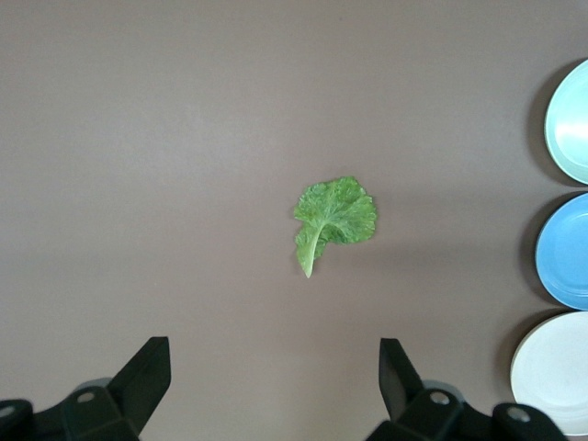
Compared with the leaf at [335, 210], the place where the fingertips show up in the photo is lower.
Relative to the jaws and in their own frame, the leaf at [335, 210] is 7.2 cm right, 4.8 cm up and 41.9 cm forward.
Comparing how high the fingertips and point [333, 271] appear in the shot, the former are lower.
